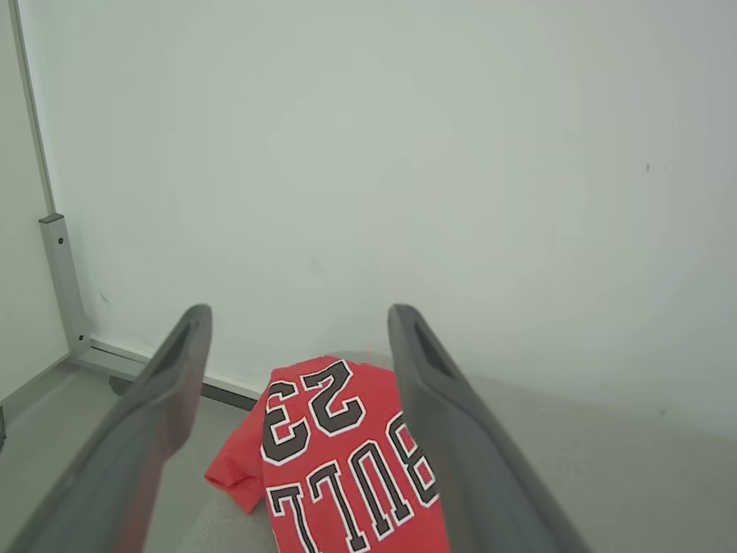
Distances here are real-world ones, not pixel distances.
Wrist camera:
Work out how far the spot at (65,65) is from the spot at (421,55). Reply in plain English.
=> approx 564mm
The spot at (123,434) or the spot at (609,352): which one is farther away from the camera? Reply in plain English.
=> the spot at (609,352)
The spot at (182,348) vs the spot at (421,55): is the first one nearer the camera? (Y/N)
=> Y
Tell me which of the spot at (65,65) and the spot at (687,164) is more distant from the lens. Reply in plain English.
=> The spot at (65,65) is further away.
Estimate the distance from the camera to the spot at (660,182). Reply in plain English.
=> 565mm.
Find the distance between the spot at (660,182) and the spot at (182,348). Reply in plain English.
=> It comes to 618mm.
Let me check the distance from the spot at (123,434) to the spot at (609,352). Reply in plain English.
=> My estimate is 698mm.
